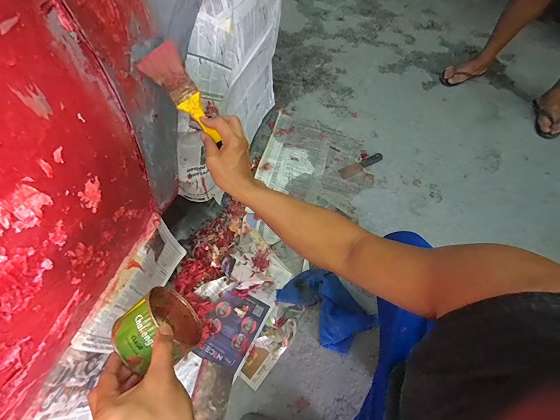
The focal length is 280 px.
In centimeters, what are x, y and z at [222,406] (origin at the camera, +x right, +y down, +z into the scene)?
(-15.0, 51.0, 72.5)

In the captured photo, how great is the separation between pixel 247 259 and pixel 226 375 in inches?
12.46

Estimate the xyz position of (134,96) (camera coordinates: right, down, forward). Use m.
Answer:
(-0.234, -0.182, 0.449)

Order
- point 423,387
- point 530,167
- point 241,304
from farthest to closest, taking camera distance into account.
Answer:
1. point 530,167
2. point 241,304
3. point 423,387

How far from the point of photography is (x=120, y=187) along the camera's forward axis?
19.36 inches

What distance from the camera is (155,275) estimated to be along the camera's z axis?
0.731m

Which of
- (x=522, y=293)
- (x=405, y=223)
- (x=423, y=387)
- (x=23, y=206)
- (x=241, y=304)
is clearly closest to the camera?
(x=522, y=293)

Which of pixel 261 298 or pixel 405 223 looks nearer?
pixel 261 298

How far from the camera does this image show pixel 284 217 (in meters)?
0.459

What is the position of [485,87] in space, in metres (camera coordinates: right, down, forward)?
(1.084, -0.645, 1.473)

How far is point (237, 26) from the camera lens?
70.6 cm

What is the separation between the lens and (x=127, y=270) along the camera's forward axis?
23.40 inches

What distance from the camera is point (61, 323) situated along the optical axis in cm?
44.8

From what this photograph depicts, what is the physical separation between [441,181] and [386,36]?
41.51 inches

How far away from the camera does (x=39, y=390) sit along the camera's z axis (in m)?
0.467

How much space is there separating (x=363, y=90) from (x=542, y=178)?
841mm

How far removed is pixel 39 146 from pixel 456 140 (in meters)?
1.398

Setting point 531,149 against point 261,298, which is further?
point 531,149

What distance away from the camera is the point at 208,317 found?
0.825m

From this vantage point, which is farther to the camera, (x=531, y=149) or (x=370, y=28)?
(x=370, y=28)

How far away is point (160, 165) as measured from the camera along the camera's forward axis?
0.578 meters

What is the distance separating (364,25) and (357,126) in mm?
927

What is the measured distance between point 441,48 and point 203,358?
1.989 metres
